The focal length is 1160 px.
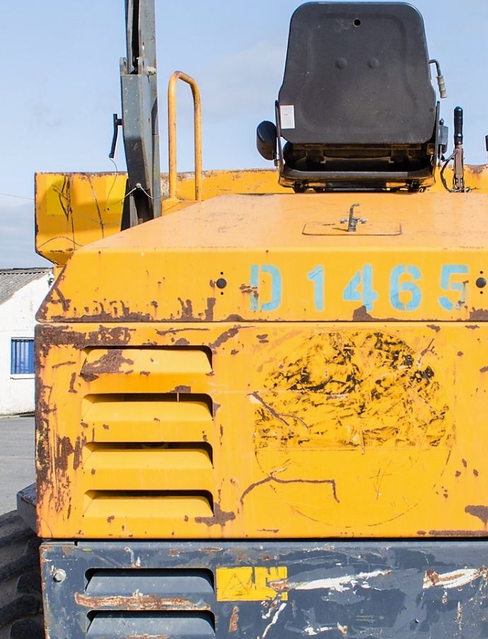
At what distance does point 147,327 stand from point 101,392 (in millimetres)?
205

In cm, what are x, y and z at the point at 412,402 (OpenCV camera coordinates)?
(43, 21, 293)

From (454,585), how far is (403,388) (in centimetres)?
52

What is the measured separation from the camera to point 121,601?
3044 millimetres

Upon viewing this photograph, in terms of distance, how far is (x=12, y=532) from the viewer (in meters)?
4.15

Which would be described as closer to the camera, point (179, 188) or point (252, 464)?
point (252, 464)

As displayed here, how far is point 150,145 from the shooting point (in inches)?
156

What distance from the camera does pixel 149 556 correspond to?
119 inches

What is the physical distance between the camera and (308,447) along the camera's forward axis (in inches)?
116

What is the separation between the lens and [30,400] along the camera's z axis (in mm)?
31716

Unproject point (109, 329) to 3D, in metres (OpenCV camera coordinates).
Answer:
(-0.34, 0.02, 2.99)

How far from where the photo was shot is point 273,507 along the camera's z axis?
2.98m

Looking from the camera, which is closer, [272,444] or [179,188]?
[272,444]

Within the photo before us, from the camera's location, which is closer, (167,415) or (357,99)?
(167,415)

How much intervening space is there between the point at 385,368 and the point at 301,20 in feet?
6.70

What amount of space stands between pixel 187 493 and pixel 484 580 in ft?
2.60

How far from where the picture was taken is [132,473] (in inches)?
118

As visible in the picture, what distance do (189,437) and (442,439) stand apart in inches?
25.3

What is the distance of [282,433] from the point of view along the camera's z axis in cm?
296

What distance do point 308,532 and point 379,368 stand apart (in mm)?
455

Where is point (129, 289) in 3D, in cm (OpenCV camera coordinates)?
(-29, -8, 299)
